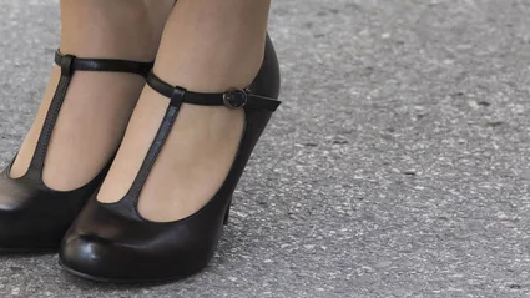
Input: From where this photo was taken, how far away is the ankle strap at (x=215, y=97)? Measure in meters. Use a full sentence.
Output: The ankle strap at (x=215, y=97) has a depth from the camera of 1.51 meters.
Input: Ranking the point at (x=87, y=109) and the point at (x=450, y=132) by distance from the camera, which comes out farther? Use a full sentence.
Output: From the camera's viewpoint, the farther of the point at (x=87, y=109) and the point at (x=450, y=132) is the point at (x=450, y=132).
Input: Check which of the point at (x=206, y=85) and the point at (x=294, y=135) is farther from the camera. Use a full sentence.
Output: Of the two, the point at (x=206, y=85) and the point at (x=294, y=135), the farther is the point at (x=294, y=135).
